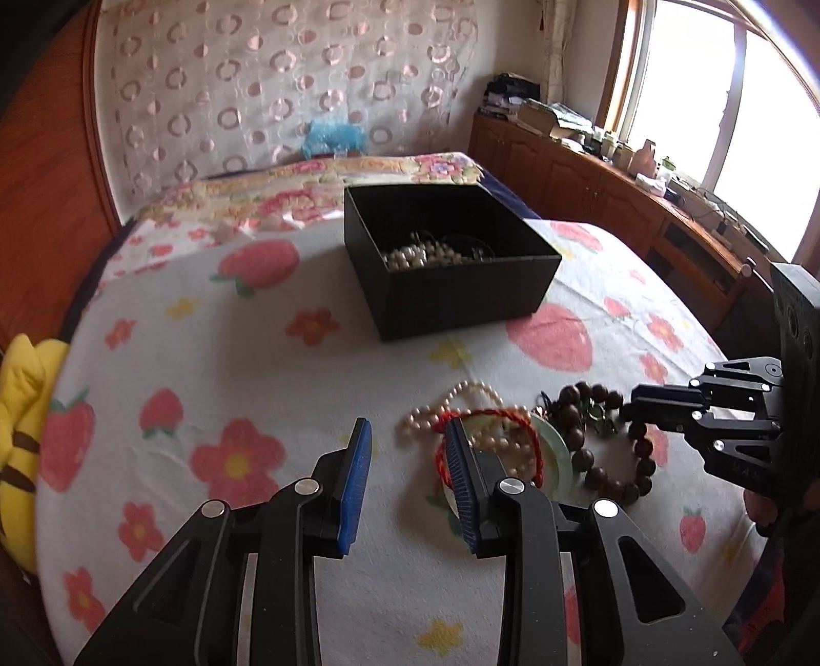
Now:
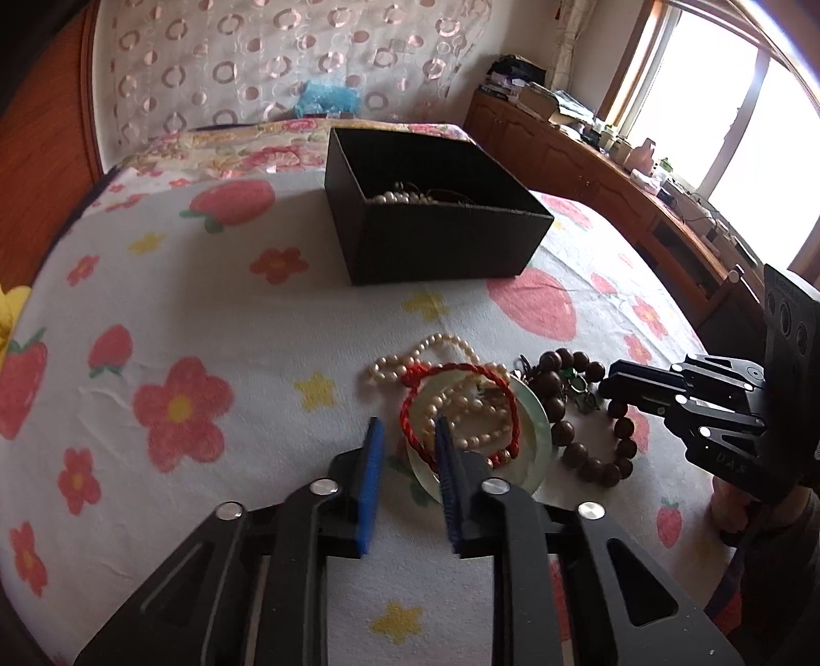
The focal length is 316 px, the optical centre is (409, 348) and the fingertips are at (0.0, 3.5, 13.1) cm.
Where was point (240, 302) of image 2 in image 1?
[281, 365]
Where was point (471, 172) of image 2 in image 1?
[481, 215]
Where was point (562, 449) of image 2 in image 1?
[584, 474]
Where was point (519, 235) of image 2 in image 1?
[532, 278]
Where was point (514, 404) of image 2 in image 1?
[536, 440]
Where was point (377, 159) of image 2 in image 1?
[391, 213]
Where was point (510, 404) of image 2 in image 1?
[533, 440]
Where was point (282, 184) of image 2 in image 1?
[303, 243]
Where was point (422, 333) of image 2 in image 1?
[450, 382]
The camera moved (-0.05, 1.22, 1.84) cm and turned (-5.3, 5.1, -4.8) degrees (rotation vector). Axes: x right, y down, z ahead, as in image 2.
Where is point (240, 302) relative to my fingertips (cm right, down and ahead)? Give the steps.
Same point in image 1: (281, 365)
Lens distortion: too large to triangulate
Depth ≈ 15.5 cm
Right of the camera ≈ -9.3 cm
Down from the camera ≈ -2.5 cm
From the fingertips = (right, down, depth) − fingertips = (-9.3, -2.5, 15.5) − (0.0, 3.5, 13.1) = (-9.3, -6.0, 2.4) cm
Between the fingers? no
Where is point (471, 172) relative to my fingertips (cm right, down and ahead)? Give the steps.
Same point in image 1: (481, 215)
Lens distortion: too large to triangulate
Depth ≈ 24.0 cm
Right of the camera ≈ 5.4 cm
Down from the camera ≈ -15.2 cm
From the fingertips = (right, down, depth) − fingertips = (5.4, -15.2, 24.0) − (0.0, 3.5, 13.1) = (5.4, -18.7, 10.9) cm
Between the fingers? no
